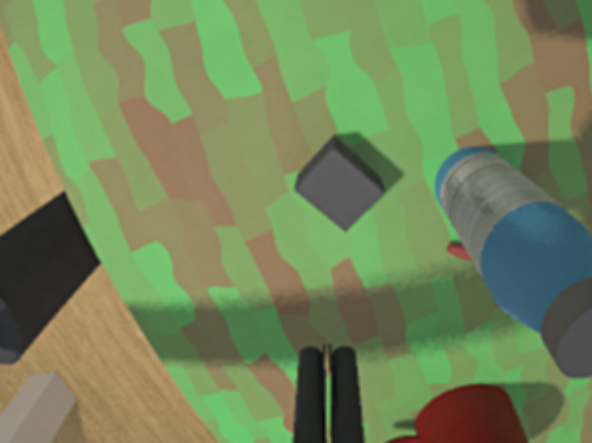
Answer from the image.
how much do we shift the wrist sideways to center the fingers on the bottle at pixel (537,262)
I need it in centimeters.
right: 6.8
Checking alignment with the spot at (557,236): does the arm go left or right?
right
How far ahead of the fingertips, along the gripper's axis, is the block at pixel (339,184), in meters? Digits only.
0.114
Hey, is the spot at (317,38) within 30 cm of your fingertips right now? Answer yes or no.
yes
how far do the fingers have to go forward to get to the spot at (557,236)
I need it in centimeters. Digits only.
3.2
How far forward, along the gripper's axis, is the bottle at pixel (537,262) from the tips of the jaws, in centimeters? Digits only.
2.7
